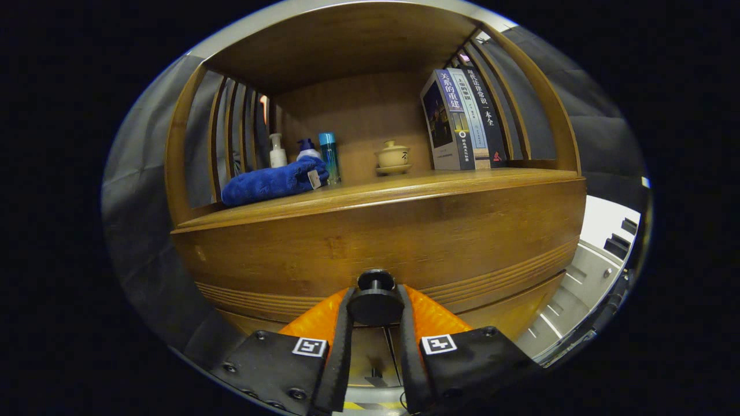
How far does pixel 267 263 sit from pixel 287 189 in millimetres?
153

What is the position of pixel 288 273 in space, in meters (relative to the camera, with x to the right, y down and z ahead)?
(-0.085, 0.064, 0.162)

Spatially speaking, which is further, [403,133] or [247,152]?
[403,133]

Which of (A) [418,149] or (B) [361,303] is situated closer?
(B) [361,303]

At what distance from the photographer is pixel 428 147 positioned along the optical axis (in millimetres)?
499

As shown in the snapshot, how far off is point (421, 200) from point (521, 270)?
0.517ft

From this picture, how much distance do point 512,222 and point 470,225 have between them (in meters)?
0.051

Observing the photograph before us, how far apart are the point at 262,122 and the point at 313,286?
1.787 ft

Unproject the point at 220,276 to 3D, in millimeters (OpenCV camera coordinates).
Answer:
(-200, 90, 169)

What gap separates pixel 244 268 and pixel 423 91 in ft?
1.842

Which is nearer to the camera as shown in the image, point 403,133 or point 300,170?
point 300,170

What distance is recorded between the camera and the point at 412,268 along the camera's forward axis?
0.527 ft

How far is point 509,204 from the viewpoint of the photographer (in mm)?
146

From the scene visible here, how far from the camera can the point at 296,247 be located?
15.5cm

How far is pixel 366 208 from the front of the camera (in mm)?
148

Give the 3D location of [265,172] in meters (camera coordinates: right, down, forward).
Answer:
(-0.185, -0.083, 0.270)

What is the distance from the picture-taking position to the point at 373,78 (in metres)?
0.444

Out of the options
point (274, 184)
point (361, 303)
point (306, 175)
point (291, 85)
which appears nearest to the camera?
point (361, 303)

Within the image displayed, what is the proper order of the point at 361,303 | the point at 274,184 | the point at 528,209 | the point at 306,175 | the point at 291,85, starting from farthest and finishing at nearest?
the point at 291,85, the point at 306,175, the point at 274,184, the point at 528,209, the point at 361,303

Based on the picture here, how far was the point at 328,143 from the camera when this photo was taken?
444 millimetres

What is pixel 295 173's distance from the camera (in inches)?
11.16

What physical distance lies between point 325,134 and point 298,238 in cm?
39.1

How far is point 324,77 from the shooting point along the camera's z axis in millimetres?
422
